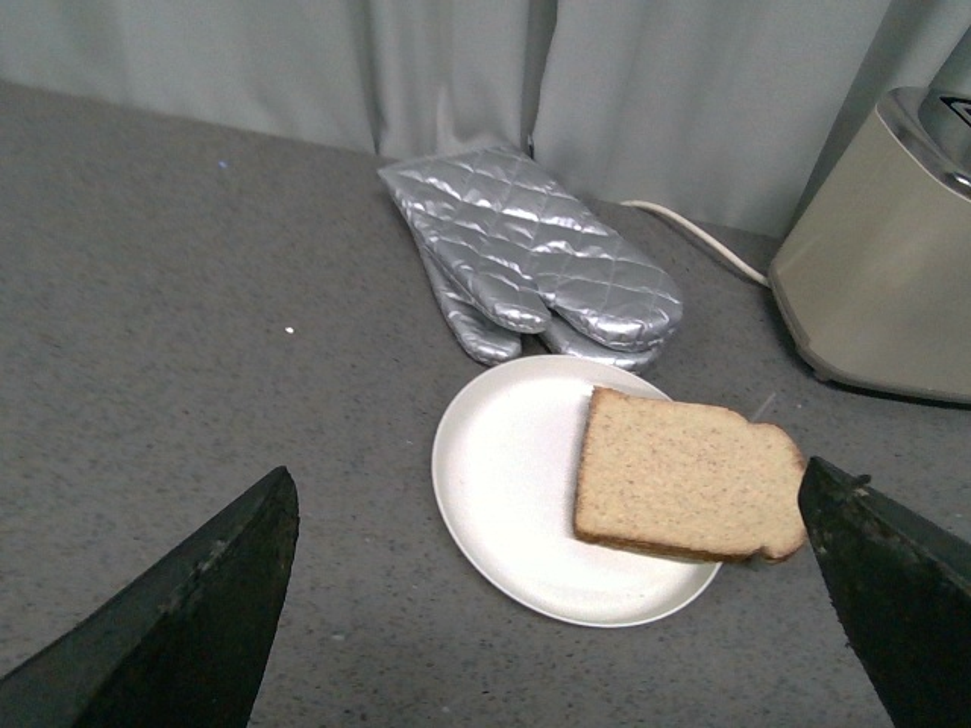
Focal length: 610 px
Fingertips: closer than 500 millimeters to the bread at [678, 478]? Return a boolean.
true
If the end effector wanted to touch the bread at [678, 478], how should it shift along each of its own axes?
right 111 millimeters; down 179 millimeters; forward 214 millimeters
